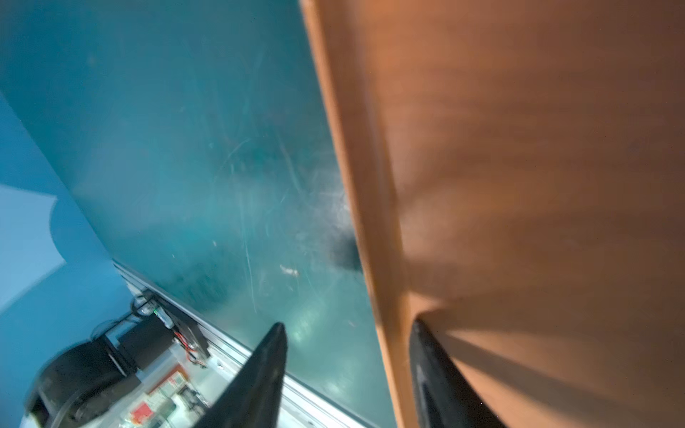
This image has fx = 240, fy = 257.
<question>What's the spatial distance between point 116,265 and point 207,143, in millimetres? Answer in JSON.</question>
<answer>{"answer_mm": 644}</answer>
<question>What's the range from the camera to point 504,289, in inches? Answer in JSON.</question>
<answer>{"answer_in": 2.7}</answer>
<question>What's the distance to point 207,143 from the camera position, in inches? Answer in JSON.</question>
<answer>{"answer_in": 4.6}</answer>
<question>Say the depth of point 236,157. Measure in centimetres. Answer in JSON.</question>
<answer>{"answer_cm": 10.8}</answer>
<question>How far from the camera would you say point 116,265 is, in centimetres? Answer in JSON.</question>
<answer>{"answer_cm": 54.4}</answer>
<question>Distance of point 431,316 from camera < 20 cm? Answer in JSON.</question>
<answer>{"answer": true}</answer>
